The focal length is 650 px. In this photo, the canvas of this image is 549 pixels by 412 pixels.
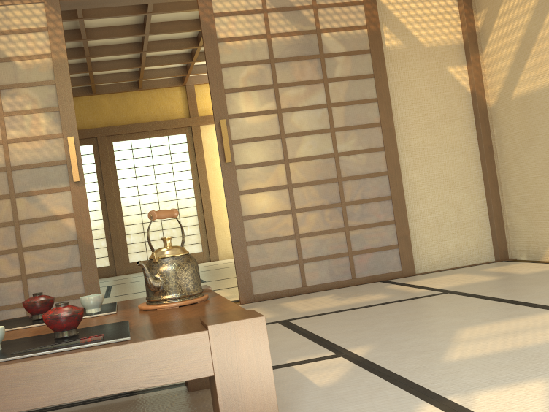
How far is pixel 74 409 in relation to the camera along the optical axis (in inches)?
86.6

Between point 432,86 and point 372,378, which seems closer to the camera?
point 372,378

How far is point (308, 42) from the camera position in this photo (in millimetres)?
4716

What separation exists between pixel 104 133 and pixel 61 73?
5.98 meters

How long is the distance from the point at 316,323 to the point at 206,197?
7.36 metres

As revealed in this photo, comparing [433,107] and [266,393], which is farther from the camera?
[433,107]

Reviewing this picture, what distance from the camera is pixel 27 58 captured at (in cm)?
425

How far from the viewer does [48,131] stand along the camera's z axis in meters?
4.26

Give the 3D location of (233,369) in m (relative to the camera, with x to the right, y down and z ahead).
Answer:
(-0.09, 0.36, 1.41)

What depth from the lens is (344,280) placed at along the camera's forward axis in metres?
4.68

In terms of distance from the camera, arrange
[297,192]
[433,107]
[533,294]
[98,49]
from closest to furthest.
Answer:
[533,294] < [297,192] < [433,107] < [98,49]

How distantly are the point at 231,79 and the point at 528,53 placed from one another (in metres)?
2.04

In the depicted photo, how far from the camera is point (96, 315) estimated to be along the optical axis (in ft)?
6.33

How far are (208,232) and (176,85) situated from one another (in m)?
2.43

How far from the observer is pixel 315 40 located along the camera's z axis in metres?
4.73

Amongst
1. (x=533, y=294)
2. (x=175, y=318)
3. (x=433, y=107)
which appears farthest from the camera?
(x=433, y=107)

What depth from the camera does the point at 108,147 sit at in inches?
401

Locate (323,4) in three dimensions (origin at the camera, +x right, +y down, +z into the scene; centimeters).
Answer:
(35, -146, 475)

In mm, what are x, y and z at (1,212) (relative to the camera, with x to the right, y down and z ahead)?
(-1793, 40, 4165)

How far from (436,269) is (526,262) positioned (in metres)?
0.63

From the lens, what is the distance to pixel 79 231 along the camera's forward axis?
427 cm

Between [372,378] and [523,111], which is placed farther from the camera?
[523,111]

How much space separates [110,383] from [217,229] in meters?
9.22
